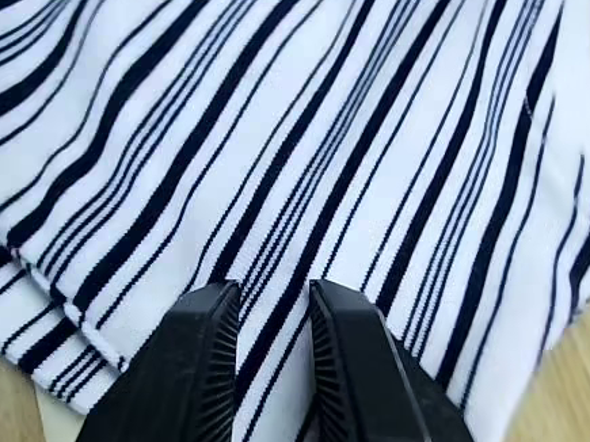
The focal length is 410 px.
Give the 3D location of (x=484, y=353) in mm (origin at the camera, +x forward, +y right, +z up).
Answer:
(101, 47, -33)

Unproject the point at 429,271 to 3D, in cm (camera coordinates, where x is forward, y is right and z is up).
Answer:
(10.8, 3.5, -1.3)

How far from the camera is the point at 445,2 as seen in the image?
0.137 meters

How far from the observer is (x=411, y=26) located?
13.3cm

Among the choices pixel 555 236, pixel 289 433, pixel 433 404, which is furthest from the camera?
pixel 555 236

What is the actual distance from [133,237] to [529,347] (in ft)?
0.343

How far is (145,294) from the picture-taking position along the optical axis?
0.102m

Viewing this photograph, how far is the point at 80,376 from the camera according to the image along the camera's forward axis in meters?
0.096

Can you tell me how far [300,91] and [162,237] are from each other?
5.8 cm

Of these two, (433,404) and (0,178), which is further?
(0,178)

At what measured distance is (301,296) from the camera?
0.341 ft

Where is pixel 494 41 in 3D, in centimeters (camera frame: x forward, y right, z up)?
(13.3, 6.0, 5.4)

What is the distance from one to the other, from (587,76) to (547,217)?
5.2 centimetres

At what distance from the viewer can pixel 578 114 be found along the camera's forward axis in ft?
0.421

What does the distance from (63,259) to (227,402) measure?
58 mm

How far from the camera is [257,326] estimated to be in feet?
0.331

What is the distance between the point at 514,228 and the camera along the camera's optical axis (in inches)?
4.45

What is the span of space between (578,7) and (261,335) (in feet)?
0.474

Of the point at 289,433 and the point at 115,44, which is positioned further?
the point at 115,44

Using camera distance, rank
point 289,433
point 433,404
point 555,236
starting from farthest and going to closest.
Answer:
point 555,236
point 289,433
point 433,404

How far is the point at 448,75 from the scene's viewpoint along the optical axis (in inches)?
5.07

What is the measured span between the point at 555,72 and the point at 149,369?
14.0 centimetres
